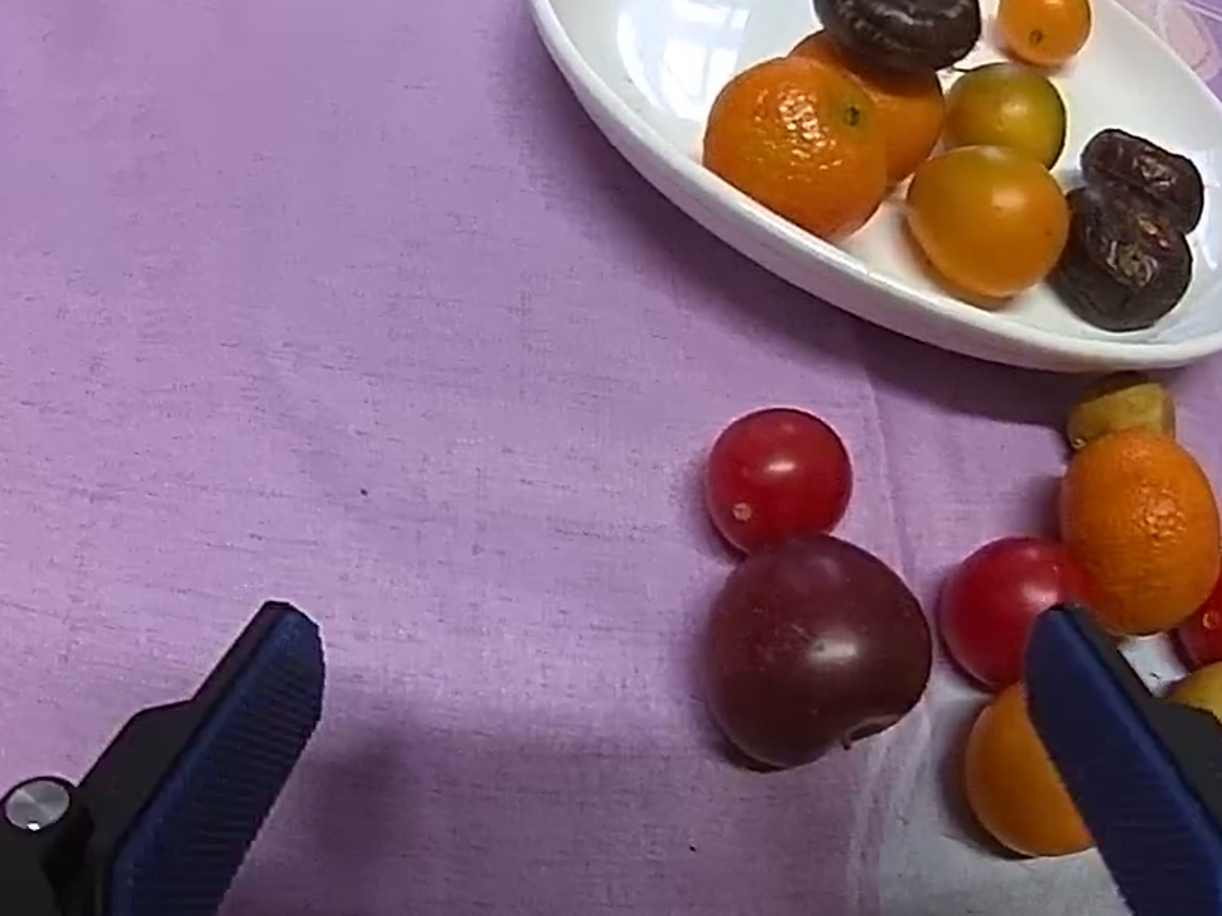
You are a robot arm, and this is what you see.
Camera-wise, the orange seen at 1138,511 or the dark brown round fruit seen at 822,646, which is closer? The dark brown round fruit
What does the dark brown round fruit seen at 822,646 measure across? 3.8 centimetres
